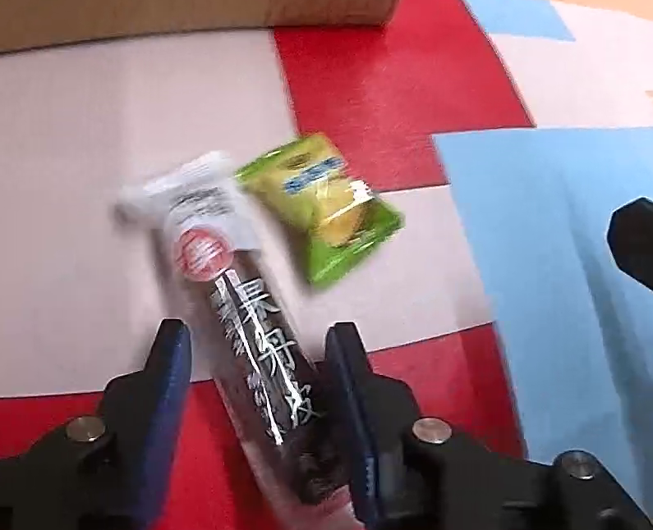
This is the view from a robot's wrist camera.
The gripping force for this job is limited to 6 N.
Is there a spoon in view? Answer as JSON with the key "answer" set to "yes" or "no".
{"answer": "no"}
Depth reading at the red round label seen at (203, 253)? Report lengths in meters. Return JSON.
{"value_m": 0.119}
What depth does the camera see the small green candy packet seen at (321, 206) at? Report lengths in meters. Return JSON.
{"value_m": 0.128}
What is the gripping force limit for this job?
6 N
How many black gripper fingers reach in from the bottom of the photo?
There are two black gripper fingers.
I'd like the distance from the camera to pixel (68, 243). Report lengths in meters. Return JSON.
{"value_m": 0.123}
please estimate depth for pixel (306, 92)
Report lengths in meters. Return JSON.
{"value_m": 0.158}
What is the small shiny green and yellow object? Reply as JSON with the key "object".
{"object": "wrapped snack or candy packet"}
